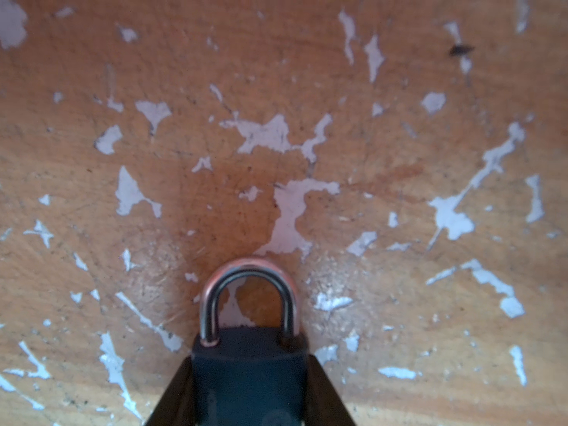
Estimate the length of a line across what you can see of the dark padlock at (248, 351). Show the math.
Physical size ≈ 3.6 cm
Edge pixels: (192, 351), (307, 351)
Apparent size = 307 − 192 = 115 px
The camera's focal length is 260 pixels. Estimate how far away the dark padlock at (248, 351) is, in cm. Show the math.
Depth = focal length × physical size / apparent size = 260 × 3.6 / 115 = 8.1 cm
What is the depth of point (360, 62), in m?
0.07
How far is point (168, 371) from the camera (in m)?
0.10
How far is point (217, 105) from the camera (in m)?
0.07
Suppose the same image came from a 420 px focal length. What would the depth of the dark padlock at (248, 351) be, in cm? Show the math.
Depth = focal length × physical size / apparent size = 420 × 3.6 / 115 = 13.1 cm
